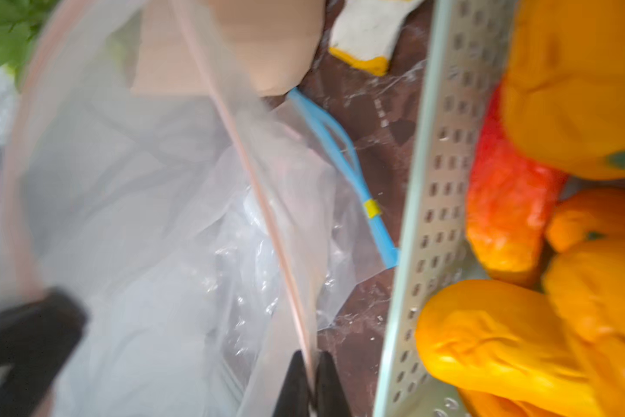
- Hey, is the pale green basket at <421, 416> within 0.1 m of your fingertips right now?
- no
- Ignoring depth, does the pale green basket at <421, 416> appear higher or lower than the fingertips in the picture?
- lower
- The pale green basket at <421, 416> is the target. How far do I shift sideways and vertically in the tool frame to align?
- 0.076 m right / 0.130 m down
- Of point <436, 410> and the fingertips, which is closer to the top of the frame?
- the fingertips
